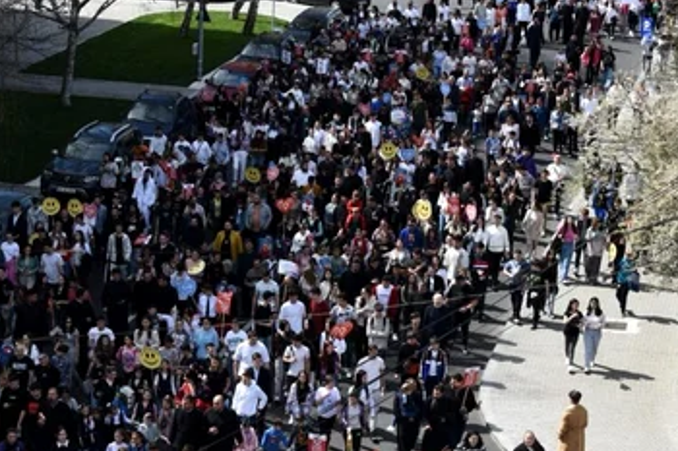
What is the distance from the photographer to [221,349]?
88.2 ft

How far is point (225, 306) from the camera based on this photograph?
27793mm

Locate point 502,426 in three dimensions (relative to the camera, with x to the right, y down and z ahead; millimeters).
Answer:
(2285, 2812, 27060)

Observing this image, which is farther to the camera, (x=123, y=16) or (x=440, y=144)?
(x=123, y=16)

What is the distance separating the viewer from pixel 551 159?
41.3m

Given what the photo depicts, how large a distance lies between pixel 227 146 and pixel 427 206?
7317 millimetres

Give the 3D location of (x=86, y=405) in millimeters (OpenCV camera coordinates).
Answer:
(-3230, 2300, 24597)

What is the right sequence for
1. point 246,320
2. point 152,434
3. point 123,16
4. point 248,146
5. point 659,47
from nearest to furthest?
1. point 152,434
2. point 246,320
3. point 248,146
4. point 659,47
5. point 123,16

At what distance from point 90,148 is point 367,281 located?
9961 mm

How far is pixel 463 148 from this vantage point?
3615 centimetres

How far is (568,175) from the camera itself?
3913cm

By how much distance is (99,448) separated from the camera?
78.6 ft

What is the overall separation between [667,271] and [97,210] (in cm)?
950

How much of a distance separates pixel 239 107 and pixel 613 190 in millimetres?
10279

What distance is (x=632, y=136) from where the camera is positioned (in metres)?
31.7

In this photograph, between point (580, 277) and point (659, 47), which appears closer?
point (580, 277)

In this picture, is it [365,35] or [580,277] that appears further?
[365,35]

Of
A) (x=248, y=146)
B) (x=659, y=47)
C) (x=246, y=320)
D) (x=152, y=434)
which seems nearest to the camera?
(x=152, y=434)

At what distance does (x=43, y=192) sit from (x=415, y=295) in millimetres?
9284

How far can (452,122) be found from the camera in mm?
40849

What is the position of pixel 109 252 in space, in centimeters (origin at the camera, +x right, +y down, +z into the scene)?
(-366, 43, 3078)

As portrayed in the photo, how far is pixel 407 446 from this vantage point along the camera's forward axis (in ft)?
82.2

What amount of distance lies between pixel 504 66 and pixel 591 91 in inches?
137
